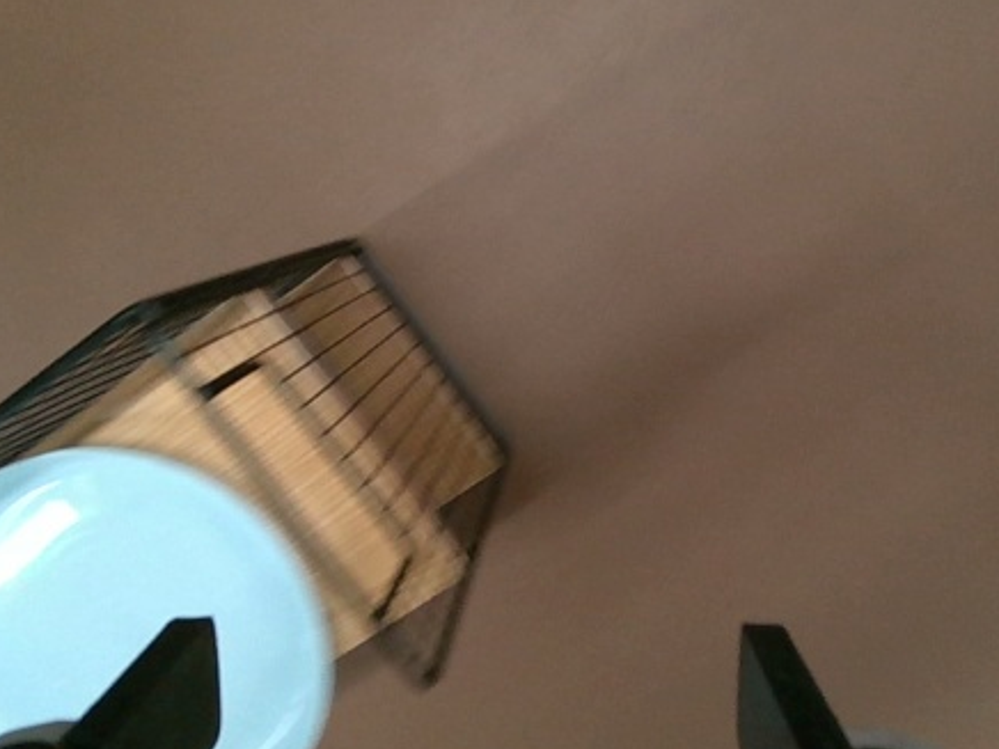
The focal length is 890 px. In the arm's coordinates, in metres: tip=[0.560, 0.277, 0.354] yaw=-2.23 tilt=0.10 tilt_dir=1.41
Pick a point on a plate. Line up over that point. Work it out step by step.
Plate: at (120, 637)
Where the gripper would land: (576, 325)
Error right in the image ≈ -0.194 m
Error up in the image ≈ -0.111 m
Image right, in the arm's axes = (cos(yaw), sin(yaw)) = (cos(-2.23), sin(-2.23)) = (-0.612, -0.790)
Image up, in the arm's axes = (-sin(yaw), cos(yaw)) = (0.790, -0.612)
Move = error right × image right + error up × image up = -0.194 × (-0.612, -0.790) + (-0.111) × (0.790, -0.612) = (0.031, 0.221) m
Target = tip + move = (0.560, 0.277) + (0.031, 0.221) = (0.591, 0.498) m
Length of the move = √(0.031² + 0.221²) = 0.223 m
Lined up already (within 0.02 m)? 0.223 ≥ 0.02, so no
